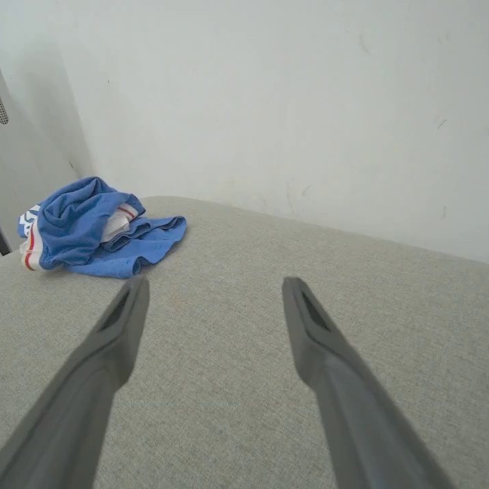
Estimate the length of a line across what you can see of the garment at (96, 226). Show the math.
Physical span ≈ 21.8 cm
Edge pixels: (20, 219), (182, 234)
Span in the image = √((182 - 20)² + (234 - 219)²) = 163 px
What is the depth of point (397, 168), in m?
0.515
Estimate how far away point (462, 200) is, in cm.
47.6
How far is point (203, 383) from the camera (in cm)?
24.1
